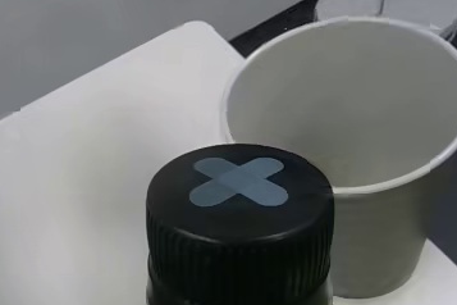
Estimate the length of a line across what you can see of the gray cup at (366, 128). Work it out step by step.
Actual size ≈ 20.8 cm
Opposite edges: (297, 30), (427, 214)
Size in the image = √((427 - 297)² + (214 - 30)²) = 225 px
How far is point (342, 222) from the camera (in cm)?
39.5
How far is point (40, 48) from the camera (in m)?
1.69
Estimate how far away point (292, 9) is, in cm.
217.6
